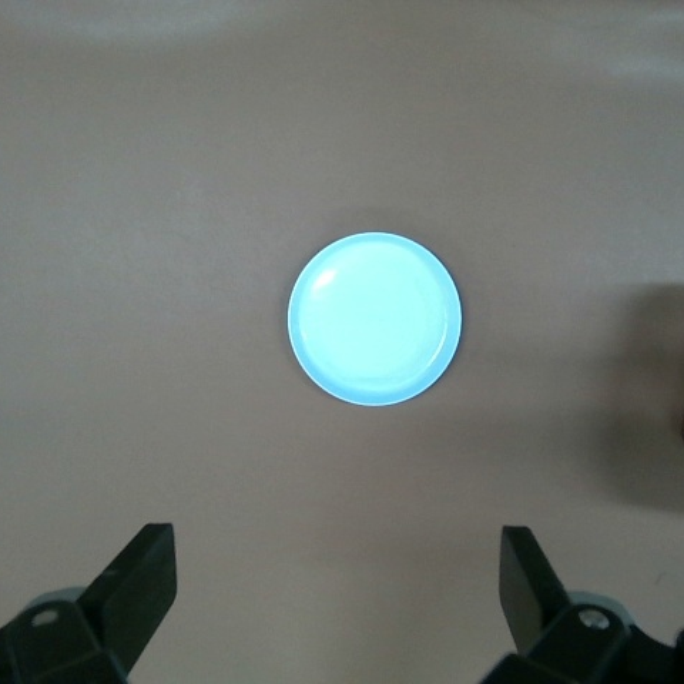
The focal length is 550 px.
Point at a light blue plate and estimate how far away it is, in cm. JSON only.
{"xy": [375, 314], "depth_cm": 60.5}
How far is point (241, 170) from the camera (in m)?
0.596
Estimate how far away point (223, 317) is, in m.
0.611
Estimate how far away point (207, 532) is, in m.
0.634
